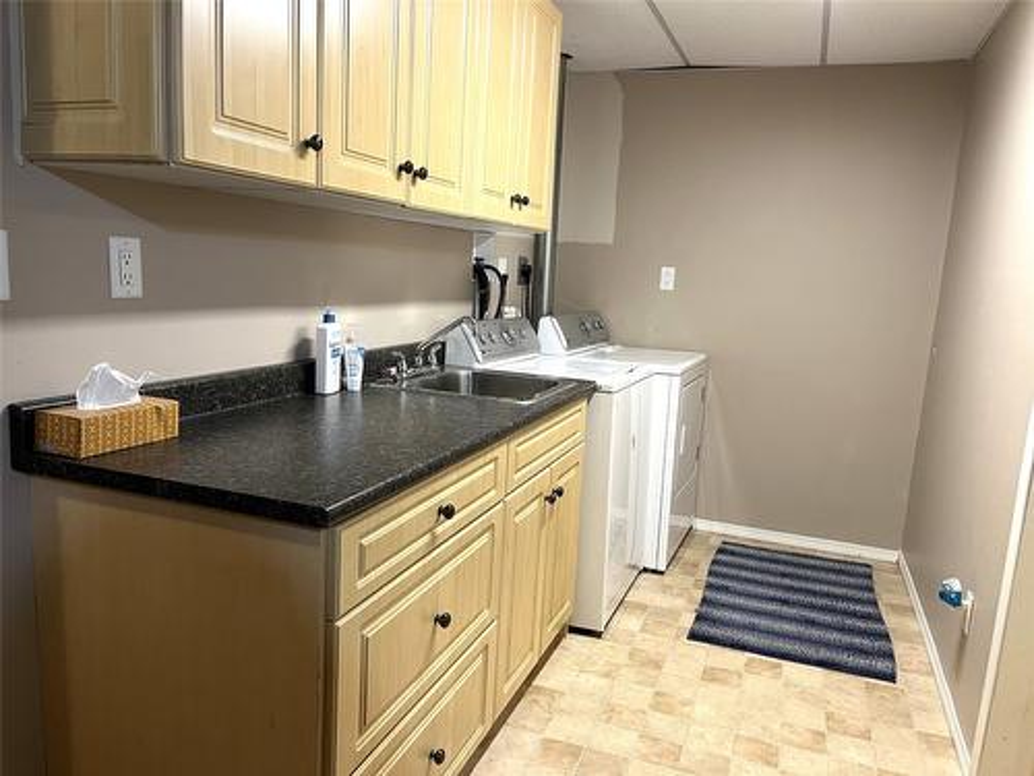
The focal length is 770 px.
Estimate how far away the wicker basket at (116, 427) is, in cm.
128.1
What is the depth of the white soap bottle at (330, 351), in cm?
197.6
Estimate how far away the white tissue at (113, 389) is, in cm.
134.6
